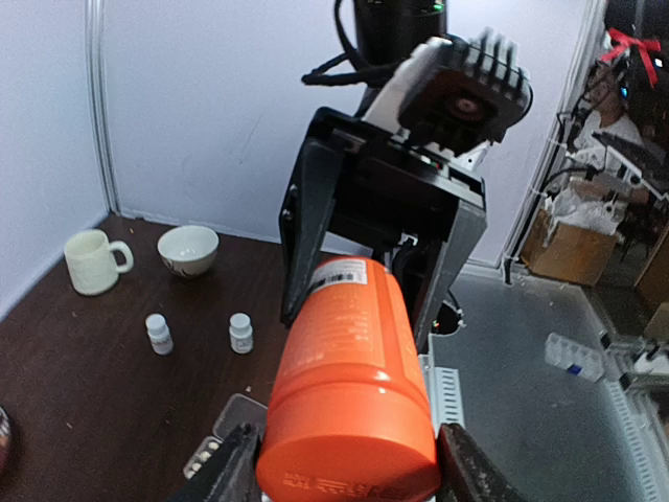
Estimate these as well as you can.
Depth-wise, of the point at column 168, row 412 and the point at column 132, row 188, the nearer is the point at column 168, row 412.
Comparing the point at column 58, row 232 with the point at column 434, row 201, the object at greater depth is the point at column 58, row 232.
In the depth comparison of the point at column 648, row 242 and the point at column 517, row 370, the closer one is the point at column 517, row 370.
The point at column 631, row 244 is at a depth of 288 cm.
